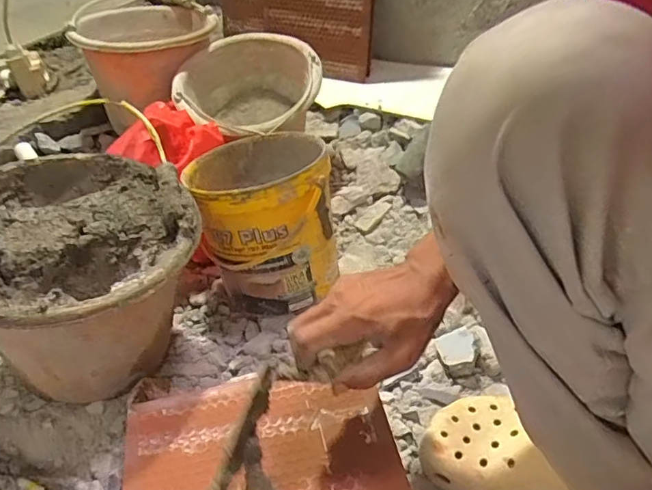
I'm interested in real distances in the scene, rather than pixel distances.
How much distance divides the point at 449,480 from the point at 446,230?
32.0 centimetres

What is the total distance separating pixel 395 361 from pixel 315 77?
1.855 ft

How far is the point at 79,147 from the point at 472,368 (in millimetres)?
854

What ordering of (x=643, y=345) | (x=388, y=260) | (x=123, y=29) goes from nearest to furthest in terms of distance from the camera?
1. (x=643, y=345)
2. (x=388, y=260)
3. (x=123, y=29)

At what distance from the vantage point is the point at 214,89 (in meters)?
0.936

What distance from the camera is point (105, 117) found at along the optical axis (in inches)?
40.65

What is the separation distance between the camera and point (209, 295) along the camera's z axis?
2.466 ft

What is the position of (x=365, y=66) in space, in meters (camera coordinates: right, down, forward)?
(0.078, -0.358, 1.102)

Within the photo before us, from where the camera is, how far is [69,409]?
0.577 meters

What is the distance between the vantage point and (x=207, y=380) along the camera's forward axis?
633 mm

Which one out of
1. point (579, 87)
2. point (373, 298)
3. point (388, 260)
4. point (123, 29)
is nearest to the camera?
point (579, 87)

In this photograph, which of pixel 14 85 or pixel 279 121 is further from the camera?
pixel 14 85

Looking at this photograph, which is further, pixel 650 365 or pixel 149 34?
pixel 149 34

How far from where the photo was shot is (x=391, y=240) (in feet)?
2.681

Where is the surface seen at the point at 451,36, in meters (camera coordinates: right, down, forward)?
(0.234, -0.390, 1.041)

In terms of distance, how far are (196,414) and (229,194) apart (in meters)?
0.243

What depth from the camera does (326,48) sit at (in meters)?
1.084

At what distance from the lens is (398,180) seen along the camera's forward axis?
893 millimetres

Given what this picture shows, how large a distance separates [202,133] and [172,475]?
1.567 ft

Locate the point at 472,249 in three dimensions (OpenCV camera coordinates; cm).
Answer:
(8.0, 0.3, 29.9)

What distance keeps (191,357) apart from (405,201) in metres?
0.418

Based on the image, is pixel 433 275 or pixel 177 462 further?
pixel 177 462

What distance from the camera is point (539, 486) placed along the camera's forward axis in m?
0.492
